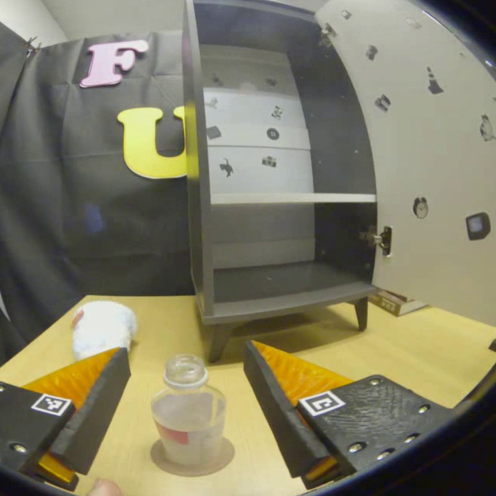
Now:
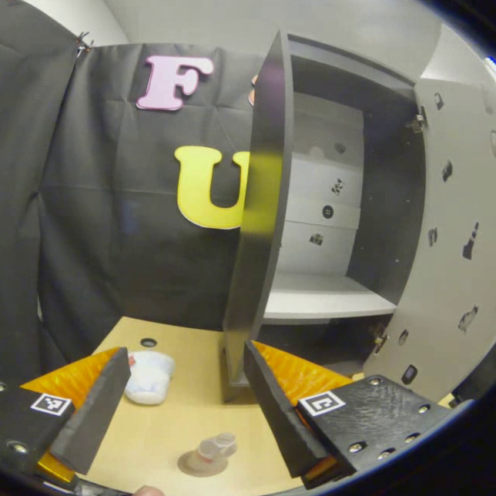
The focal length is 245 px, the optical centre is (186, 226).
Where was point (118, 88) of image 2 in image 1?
[63, 75]
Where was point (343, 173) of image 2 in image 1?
[279, 101]
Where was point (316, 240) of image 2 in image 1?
[269, 162]
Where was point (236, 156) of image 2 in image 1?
[176, 111]
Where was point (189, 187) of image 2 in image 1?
[134, 143]
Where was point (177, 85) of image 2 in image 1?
[116, 64]
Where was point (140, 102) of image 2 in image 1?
[83, 82]
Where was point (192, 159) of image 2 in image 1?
[135, 119]
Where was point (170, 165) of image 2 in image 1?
[115, 129]
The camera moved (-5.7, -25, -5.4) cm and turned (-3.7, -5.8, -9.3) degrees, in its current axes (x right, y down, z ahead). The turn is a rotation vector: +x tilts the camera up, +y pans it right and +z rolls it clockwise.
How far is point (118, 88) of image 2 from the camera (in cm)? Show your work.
In image 1: (63, 75)
Lens distortion: too large to triangulate
Estimated depth ≈ 85.9 cm
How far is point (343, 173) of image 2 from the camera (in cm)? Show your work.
In image 1: (279, 101)
Lens distortion: too large to triangulate
Estimated depth ≈ 64.6 cm
